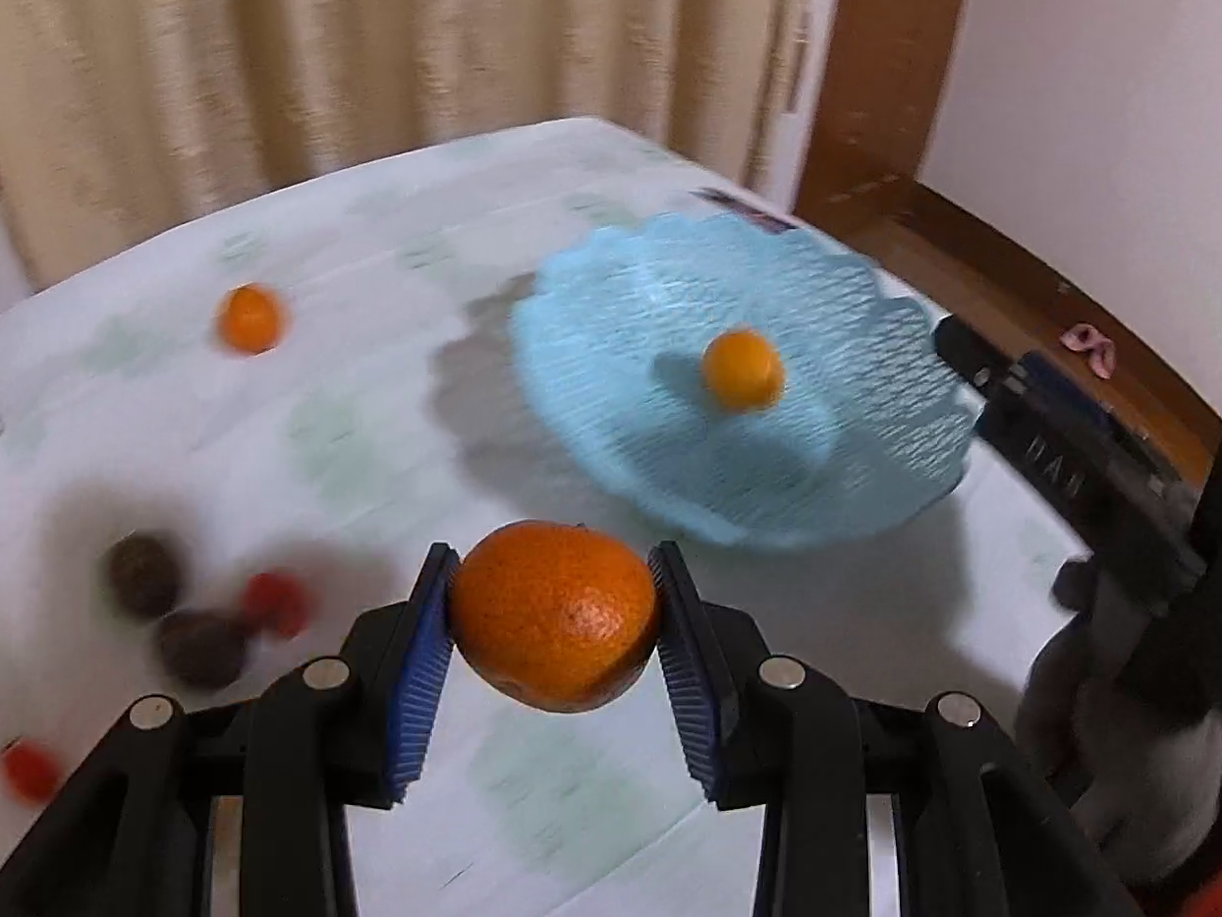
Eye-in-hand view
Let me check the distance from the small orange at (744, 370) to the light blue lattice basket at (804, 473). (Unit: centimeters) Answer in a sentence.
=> The small orange at (744, 370) and the light blue lattice basket at (804, 473) are 5.7 centimeters apart.
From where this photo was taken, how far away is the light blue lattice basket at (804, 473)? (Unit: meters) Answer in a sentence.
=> The z-distance from the camera to the light blue lattice basket at (804, 473) is 0.266 meters.
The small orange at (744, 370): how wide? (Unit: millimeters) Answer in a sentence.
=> Measured across, the small orange at (744, 370) comes to 41 millimeters.
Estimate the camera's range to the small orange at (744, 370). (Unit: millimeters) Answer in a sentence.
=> The distance from the camera to the small orange at (744, 370) is 276 millimeters.
